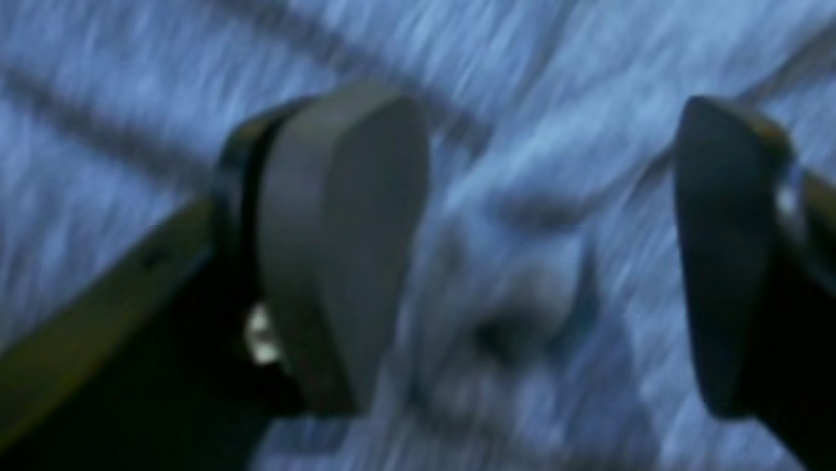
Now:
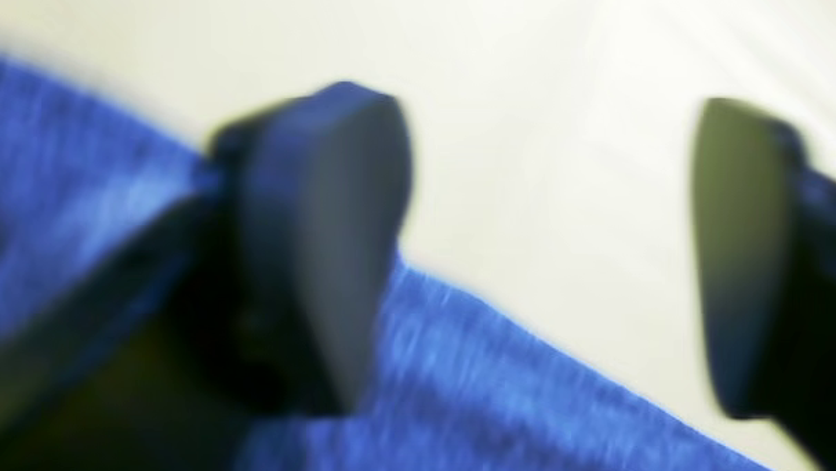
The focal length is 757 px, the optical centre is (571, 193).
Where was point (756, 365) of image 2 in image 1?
on the gripper
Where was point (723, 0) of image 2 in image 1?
out of view
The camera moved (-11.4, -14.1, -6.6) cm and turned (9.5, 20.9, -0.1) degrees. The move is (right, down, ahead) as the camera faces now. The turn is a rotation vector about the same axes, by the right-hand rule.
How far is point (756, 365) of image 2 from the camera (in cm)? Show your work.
Match in image 1: it moves with the camera, so can't triangulate
Estimated depth ≈ 9.0 cm
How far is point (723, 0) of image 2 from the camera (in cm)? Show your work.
Match in image 1: out of view, so can't triangulate
Estimated depth ≈ 33.5 cm
